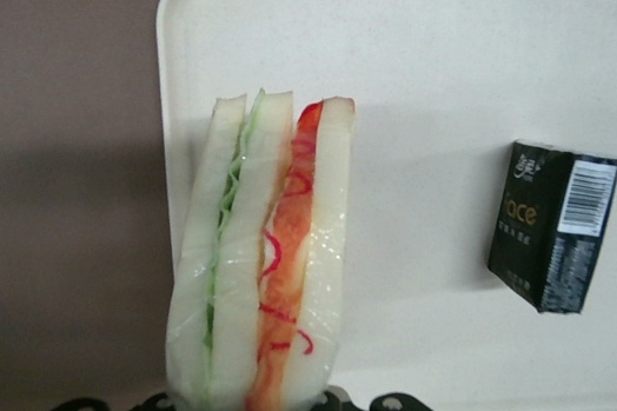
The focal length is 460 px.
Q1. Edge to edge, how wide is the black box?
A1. About 0.052m

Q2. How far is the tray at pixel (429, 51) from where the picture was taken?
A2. About 0.237m

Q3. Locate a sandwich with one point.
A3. (270, 274)

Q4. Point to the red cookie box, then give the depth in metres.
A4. I can't see the red cookie box here.

